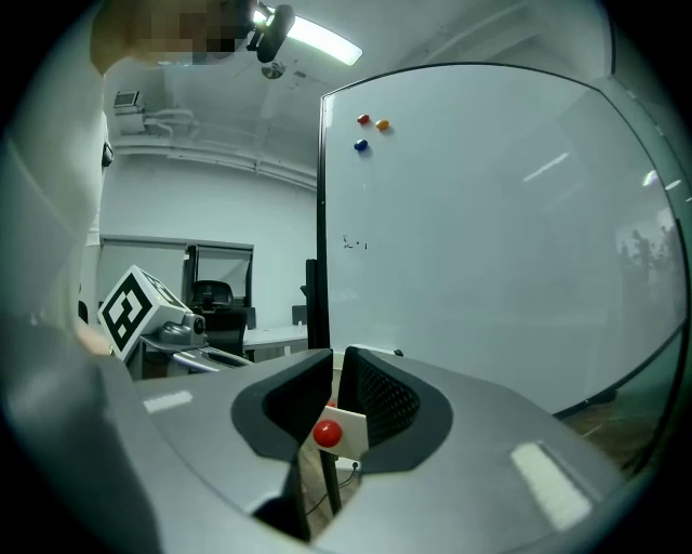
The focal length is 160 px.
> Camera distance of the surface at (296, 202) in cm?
234.9
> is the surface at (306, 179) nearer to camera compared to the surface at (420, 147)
No.
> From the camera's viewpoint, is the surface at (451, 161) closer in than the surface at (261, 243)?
Yes.
